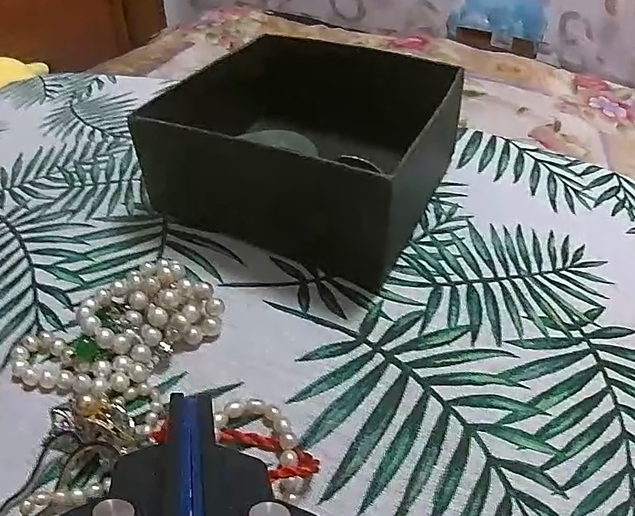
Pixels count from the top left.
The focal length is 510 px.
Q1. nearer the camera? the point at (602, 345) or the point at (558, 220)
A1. point at (602, 345)

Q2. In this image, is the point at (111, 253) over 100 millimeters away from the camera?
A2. Yep.

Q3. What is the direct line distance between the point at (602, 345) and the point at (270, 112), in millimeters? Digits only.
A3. 238

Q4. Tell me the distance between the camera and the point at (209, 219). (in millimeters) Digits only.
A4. 240

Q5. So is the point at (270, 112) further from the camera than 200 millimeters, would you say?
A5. Yep.

